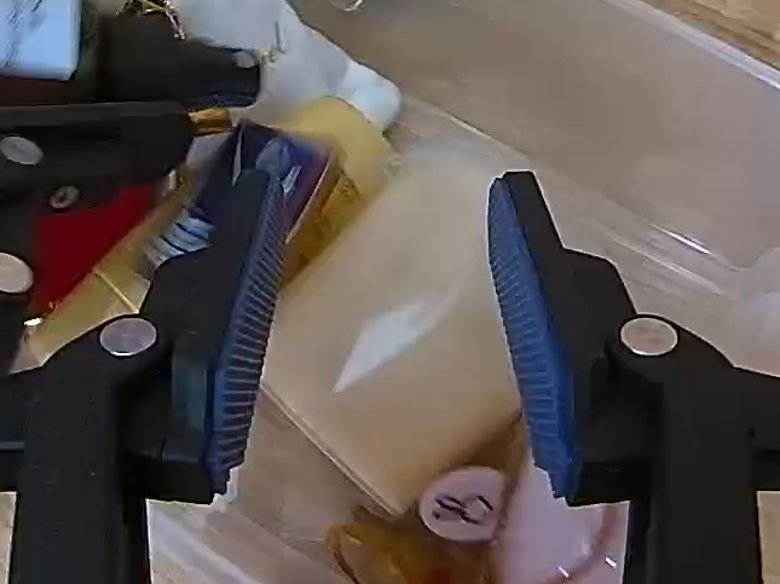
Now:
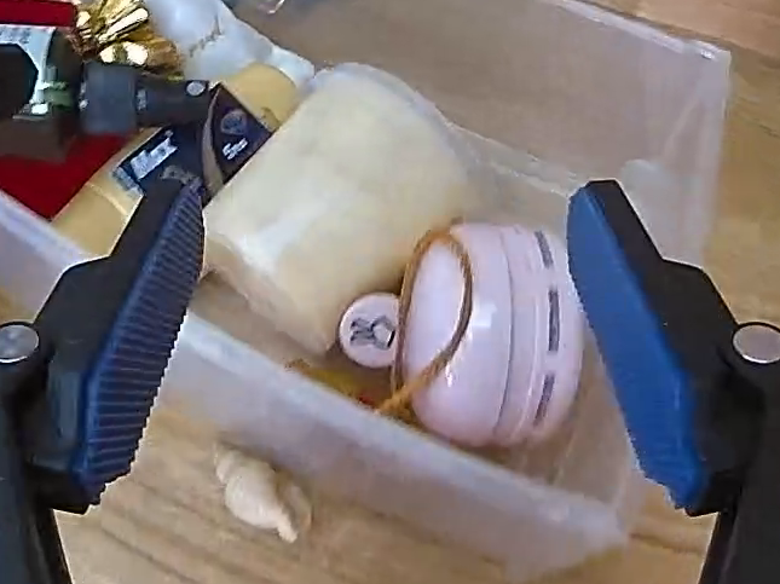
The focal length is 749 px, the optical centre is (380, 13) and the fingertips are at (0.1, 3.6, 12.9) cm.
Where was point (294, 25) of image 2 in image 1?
[375, 30]
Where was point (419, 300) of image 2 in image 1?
[528, 480]
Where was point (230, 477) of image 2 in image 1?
out of view
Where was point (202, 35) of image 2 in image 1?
[259, 53]
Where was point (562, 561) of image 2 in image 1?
out of view
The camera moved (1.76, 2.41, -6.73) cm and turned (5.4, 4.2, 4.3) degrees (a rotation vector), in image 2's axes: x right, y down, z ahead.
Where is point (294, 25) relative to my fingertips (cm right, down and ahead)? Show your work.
Match in image 1: (375, 30)
Lens distortion: small
Corrected for the turn = (375, 30) rotated by (-5.4, -4.2, -4.3) degrees = (324, 104)
Shift in y = 104 - 25 = 79 px
Pixels from centre = 104 - 13 = 91 px
Depth = (focal length × move down - pixels from centre × move ahead) / shift = (749 × 2.41 - 91 × (-6.73)) / 79 = (1805.09 - (-612.43)) / 79 = 2417.52 / 79 = 30.6 cm
Right of the camera = (x - centre x) × depth / focal length = (294 - 380) × 30.6 / 749 = -3.5 cm
Down from the camera = (y - centre y) × depth / focal length = (25 - 13) × 30.6 / 749 = 0.5 cm
From the fingertips = (right, down, depth) - fingertips = (-3.5, 0.5, 30.6) - (0.1, 3.6, 12.9) = (-3.6, -3.1, 17.7) cm
Between the fingers? no
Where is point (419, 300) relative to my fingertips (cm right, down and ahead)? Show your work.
Match in image 1: (528, 480)
Lens distortion: too large to triangulate
Depth by eye ≈ 17.9 cm
Right of the camera ≈ 1.0 cm
Down from the camera ≈ 7.3 cm
From the fingertips = (right, down, depth) - fingertips = (1.0, 7.3, 17.9) - (0.1, 3.6, 12.9) = (0.9, 3.7, 5.0) cm
Between the fingers? no
